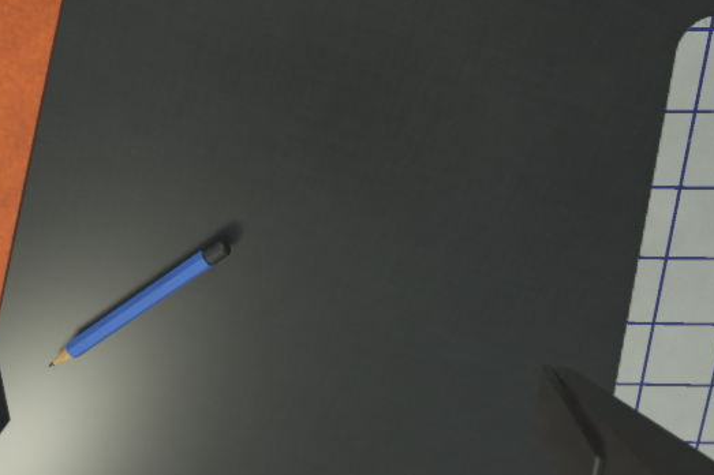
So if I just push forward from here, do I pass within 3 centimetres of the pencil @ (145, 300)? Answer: No.
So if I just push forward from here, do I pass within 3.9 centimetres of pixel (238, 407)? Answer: No.
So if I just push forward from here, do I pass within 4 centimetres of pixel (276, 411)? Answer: No.
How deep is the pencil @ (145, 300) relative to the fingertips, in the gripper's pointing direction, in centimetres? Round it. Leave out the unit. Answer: 9
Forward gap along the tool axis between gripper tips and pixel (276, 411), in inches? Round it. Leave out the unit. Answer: 4
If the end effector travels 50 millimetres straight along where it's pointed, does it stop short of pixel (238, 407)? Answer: Yes.
